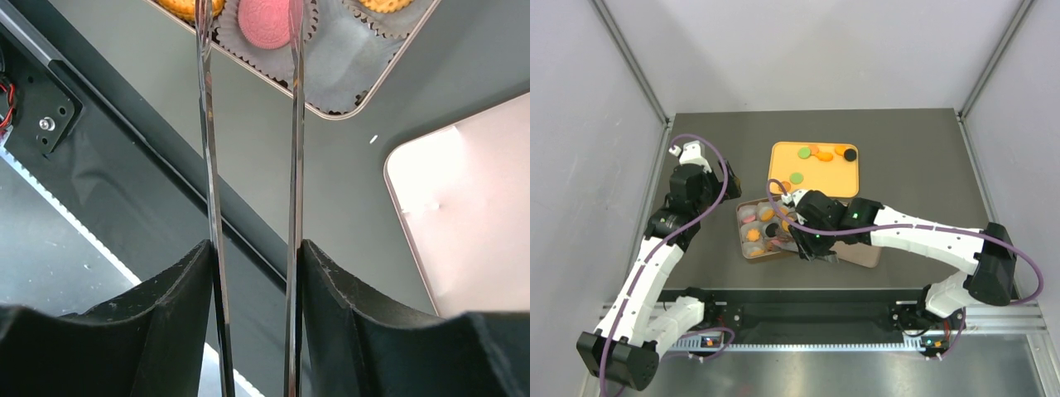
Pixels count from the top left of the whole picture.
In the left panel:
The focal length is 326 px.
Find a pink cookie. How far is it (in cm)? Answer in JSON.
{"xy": [265, 21], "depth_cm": 22.5}
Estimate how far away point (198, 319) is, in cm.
10.6
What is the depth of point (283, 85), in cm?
22.8
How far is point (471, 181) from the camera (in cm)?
24.7
